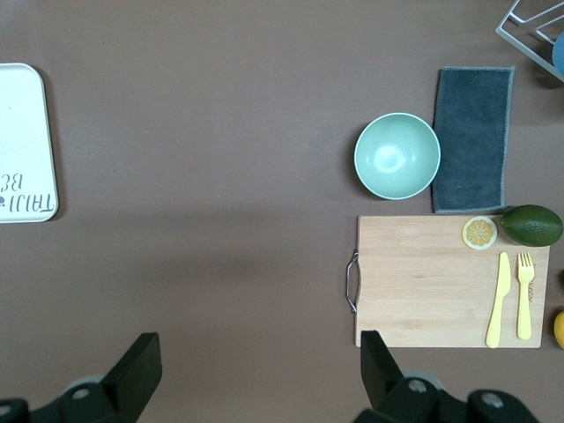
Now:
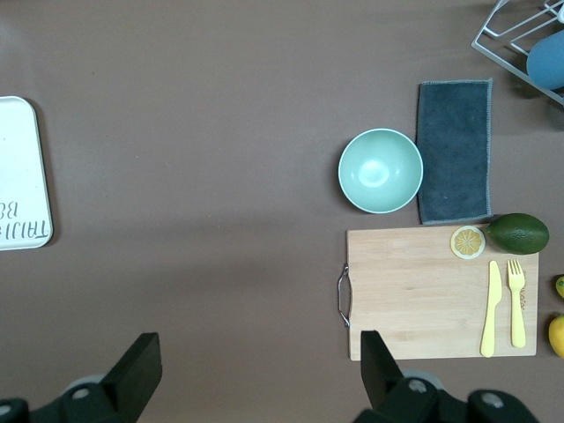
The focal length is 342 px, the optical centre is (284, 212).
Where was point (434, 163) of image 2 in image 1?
[450, 151]
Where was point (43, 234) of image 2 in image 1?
[48, 208]
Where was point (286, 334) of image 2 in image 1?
[293, 318]
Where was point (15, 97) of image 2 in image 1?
[22, 64]
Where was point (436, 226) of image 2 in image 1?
[449, 215]
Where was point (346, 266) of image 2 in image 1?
[356, 252]
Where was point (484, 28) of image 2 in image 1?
[509, 14]
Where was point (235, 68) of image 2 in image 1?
[252, 44]
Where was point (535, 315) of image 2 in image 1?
[542, 308]
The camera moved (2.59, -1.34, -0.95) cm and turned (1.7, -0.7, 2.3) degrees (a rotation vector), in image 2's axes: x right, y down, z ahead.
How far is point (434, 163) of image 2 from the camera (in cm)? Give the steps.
Same point in image 1: (450, 151)
Lens distortion: small
With the camera's turn undone = (450, 151) rotated by (-1.7, 0.7, -2.3) degrees = (452, 154)
Shift in x = 452 - 434 = 18 px
Pixels from centre = 452 - 284 = 168 px
Depth = (focal length * move right - pixels from centre * move ahead) / shift = (342 * 2.59 - 168 * (-0.95)) / 18 = (885.78 - (-159.6)) / 18 = 1045.38 / 18 = 58.1 cm
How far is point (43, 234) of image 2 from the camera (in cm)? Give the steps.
Same point in image 1: (48, 208)
Lens distortion: small
With the camera's turn undone = (48, 208) rotated by (-1.7, 0.7, -2.3) degrees = (54, 227)
Shift in x = 54 - 43 = 11 px
Pixels from centre = 54 - 284 = -230 px
Depth = (focal length * move right - pixels from centre * move ahead) / shift = (342 * 2.59 - (-230) * (-0.95)) / 11 = (885.78 - 218.5) / 11 = 667.28 / 11 = 60.7 cm
